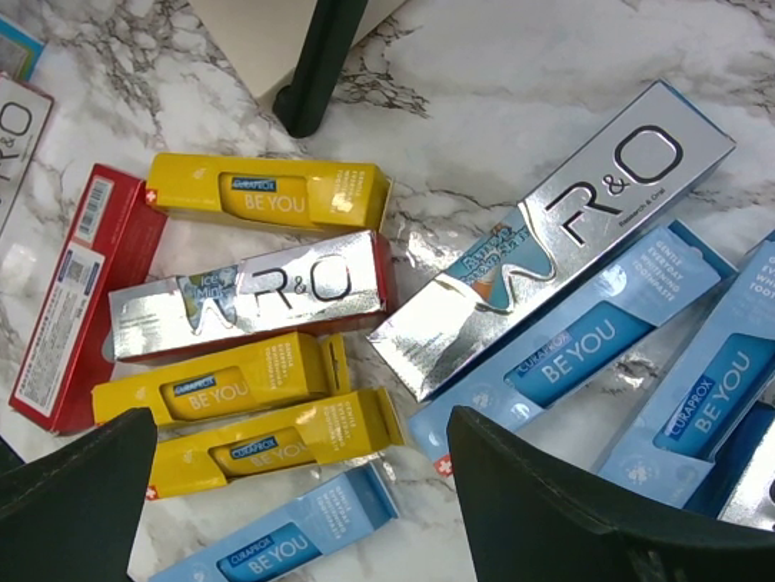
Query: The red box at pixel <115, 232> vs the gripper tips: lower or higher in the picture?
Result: In the picture, the red box at pixel <115, 232> appears higher than the gripper tips.
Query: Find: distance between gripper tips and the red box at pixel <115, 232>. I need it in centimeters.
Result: The fingertips are 28.1 cm from the red box at pixel <115, 232>.
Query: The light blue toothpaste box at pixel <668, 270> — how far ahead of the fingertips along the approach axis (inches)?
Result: Something like 4.4 in.
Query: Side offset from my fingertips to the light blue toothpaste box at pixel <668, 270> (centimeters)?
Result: Looks like 16.9 cm right.
